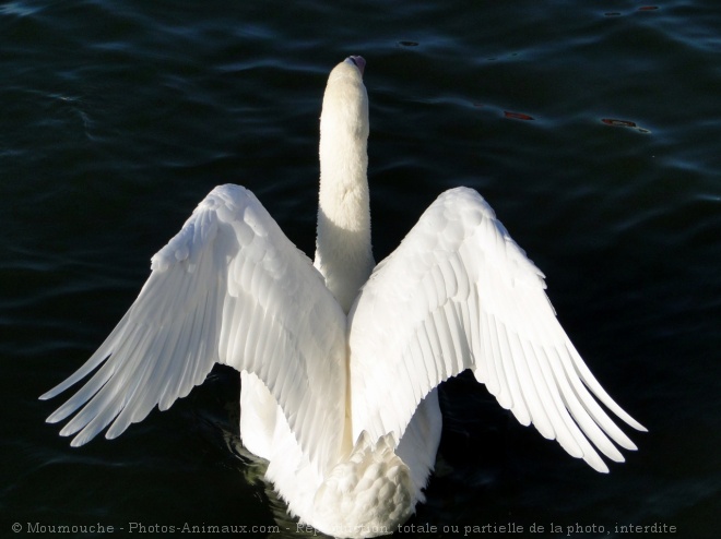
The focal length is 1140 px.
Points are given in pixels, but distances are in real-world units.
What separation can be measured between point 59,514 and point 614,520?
10.1 ft

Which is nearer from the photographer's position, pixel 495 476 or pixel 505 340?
pixel 505 340

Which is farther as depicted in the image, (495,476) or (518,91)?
(518,91)

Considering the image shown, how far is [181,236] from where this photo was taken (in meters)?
5.43

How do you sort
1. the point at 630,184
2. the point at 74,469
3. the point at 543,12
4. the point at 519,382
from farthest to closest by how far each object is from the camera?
the point at 543,12 → the point at 630,184 → the point at 74,469 → the point at 519,382

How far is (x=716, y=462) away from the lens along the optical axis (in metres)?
6.60

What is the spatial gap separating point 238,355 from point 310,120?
4.42m

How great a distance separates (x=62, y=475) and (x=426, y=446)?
211cm

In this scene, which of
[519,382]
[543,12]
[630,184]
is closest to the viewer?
[519,382]

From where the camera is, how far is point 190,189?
8898 mm

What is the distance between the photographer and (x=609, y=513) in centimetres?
633

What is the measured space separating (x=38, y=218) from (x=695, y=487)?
16.6ft

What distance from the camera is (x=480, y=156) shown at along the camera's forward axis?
30.5 ft

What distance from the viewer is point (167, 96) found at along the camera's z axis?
983cm

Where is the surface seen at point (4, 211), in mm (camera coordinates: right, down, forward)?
(-2681, -441, 8562)

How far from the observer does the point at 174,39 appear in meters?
10.5

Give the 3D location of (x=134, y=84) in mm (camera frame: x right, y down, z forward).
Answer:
(-1968, -1615, 9906)

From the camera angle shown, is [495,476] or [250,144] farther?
[250,144]

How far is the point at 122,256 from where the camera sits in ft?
27.0

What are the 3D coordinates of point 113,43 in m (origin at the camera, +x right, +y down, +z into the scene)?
(-2.27, -2.08, 10.40)

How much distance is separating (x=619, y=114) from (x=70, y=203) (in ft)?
15.2

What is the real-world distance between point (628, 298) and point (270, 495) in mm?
3002

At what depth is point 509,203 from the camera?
881 centimetres
